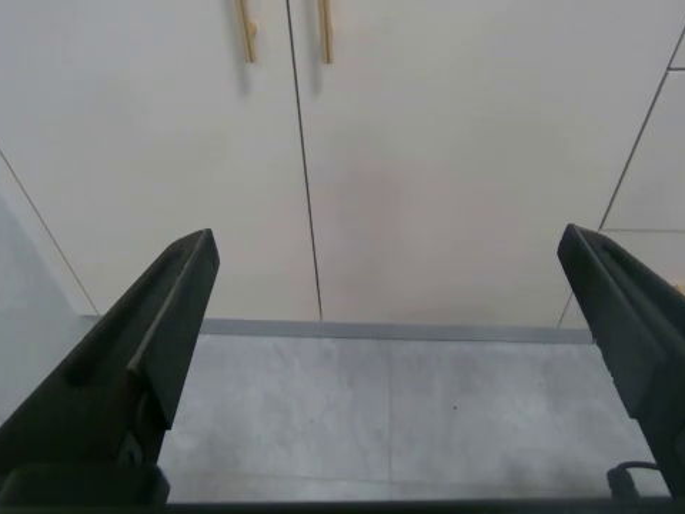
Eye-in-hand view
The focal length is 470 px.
- Judging from the image, how far is the surface at (407, 287) from the surface at (401, 226)?
1: 6.2 centimeters 2: 13.1 centimeters
- 2: 13.1 centimeters
- Depth estimate for the surface at (631, 174), please.
1: 58.0 centimeters 2: 29.6 centimeters
- 1: 58.0 centimeters
- Estimate the distance between the camera and the surface at (407, 287).
1: 75.1 centimeters 2: 50.1 centimeters
- 1: 75.1 centimeters
- what's the real distance the surface at (377, 37) to the surface at (631, 174)
1: 37.2 centimeters 2: 79.5 centimeters
- 1: 37.2 centimeters
- Is it the surface at (401, 226) or the surface at (54, 351) that's closer to the camera?
1: the surface at (401, 226) 2: the surface at (54, 351)
- 1: the surface at (401, 226)
- Find the difference in distance from the camera, the surface at (14, 112) versus the surface at (377, 37).
1: 7.8 centimeters 2: 4.9 centimeters
- 1: 7.8 centimeters
- Report the depth value at the surface at (424, 481).
1: 71.3 centimeters 2: 36.2 centimeters
- 1: 71.3 centimeters
- What's the 3D distance the surface at (54, 351) to the surface at (424, 481)?
1: 8.7 centimeters 2: 64.5 centimeters 3: 16.9 centimeters 4: 33.0 centimeters
- 2: 64.5 centimeters
